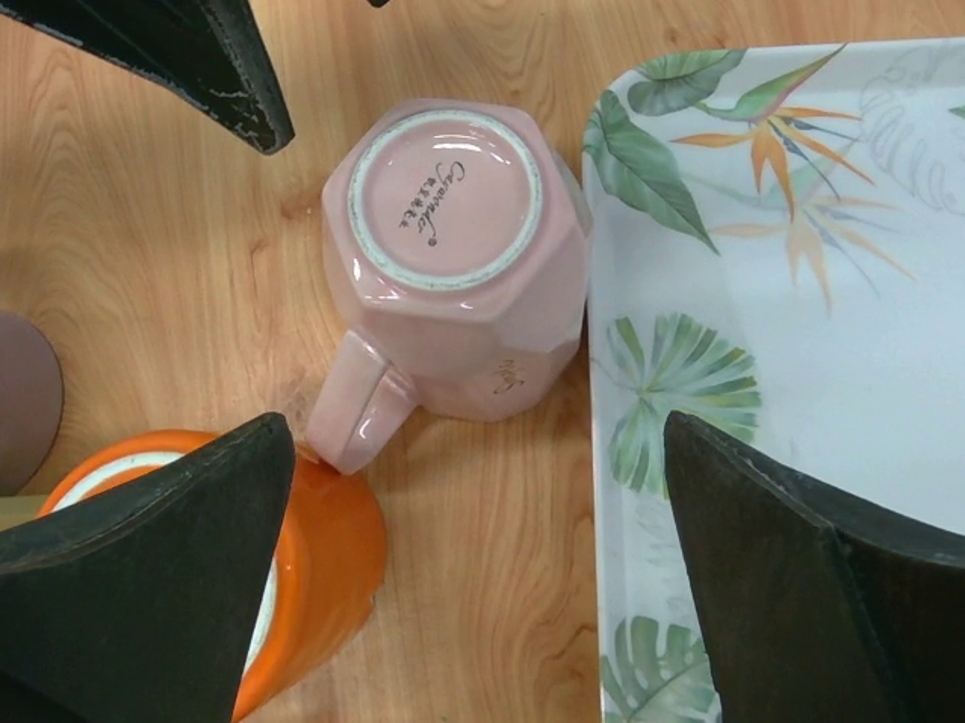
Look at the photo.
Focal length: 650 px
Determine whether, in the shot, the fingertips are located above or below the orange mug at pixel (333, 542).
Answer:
above
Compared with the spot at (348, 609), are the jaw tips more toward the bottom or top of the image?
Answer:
top
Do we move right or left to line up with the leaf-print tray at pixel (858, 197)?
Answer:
right
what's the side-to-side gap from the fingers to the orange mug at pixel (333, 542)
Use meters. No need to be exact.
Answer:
left: 0.04 m
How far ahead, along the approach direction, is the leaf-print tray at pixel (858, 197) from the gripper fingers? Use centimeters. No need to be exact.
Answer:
13 cm
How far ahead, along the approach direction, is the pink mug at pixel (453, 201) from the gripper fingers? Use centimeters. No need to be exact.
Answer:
5 cm
